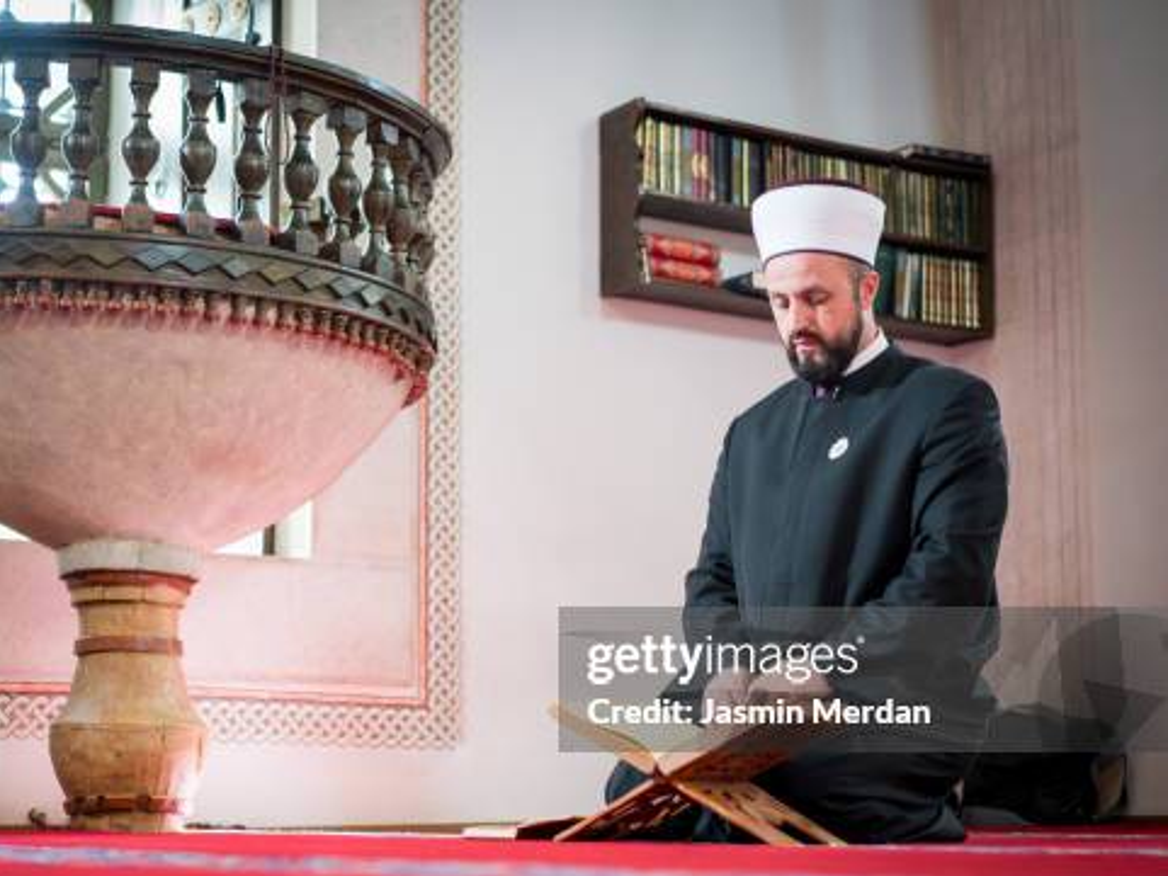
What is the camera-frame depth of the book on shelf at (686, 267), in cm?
528.1
